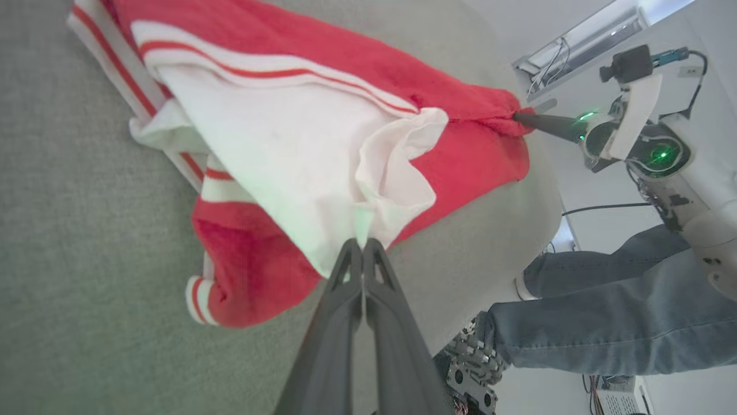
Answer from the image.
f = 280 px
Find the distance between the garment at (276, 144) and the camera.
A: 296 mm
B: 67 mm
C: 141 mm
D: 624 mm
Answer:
C
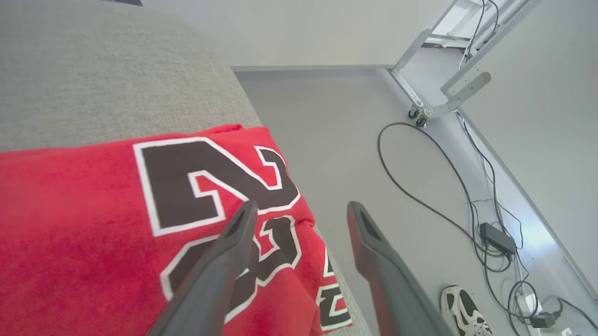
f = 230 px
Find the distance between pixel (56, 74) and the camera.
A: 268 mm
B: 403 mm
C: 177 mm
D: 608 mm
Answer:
C
